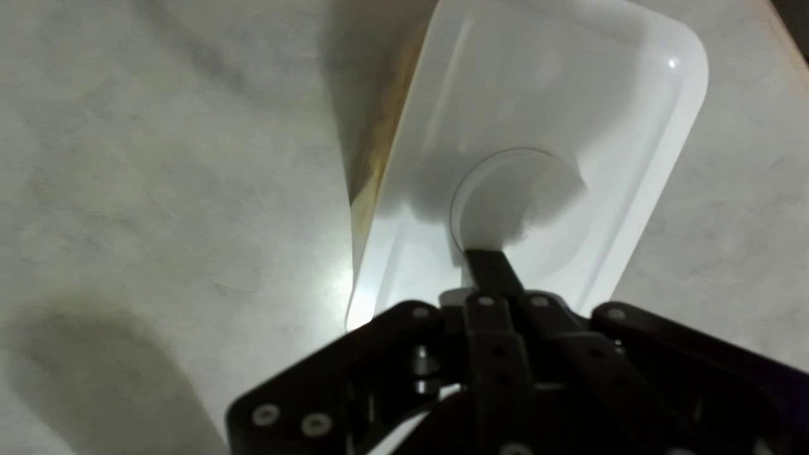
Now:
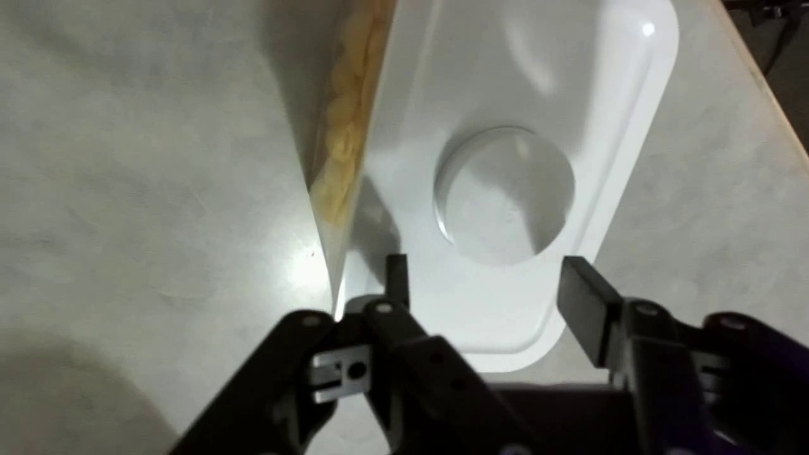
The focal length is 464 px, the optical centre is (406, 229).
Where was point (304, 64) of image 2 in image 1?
[369, 82]
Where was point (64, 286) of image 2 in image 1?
[134, 264]
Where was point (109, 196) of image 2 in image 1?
[183, 186]
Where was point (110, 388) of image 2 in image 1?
[159, 366]
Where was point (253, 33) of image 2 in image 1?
[326, 50]
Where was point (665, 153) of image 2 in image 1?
[730, 200]
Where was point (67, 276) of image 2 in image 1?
[138, 255]
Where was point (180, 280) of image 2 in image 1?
[234, 271]
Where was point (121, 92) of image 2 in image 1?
[206, 95]
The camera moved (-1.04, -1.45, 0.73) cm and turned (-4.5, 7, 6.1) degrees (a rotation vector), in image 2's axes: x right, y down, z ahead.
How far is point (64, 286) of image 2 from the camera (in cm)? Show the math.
Match in image 1: (134, 264)
Lens distortion: small
With the camera's turn undone = (134, 264) rotated by (4.5, -7, -6.1) degrees = (57, 263)
Parallax in y = 263 − 286 = -23 px
Pixels from centre = 263 − 229 = 34 px
Depth = (focal length × move down − pixels from centre × move ahead) ÷ parallax = (464 × (-1.45) − 34 × 0.73) ÷ (-23) = (-672.8 − 24.82) ÷ (-23) = -697.62 ÷ (-23) = 30.3 cm
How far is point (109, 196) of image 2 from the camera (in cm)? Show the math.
Match in image 1: (183, 186)
Lens distortion: small
With the camera's turn undone = (183, 186) rotated by (4.5, -7, -6.1) degrees = (100, 174)
Parallax in y = 174 − 196 = -22 px
Pixels from centre = 174 − 229 = -55 px
Depth = (focal length × move down − pixels from centre × move ahead) ÷ parallax = (464 × (-1.45) − (-55) × 0.73) ÷ (-22) = (-672.8 − (-40.15)) ÷ (-22) = -632.65 ÷ (-22) = 28.8 cm
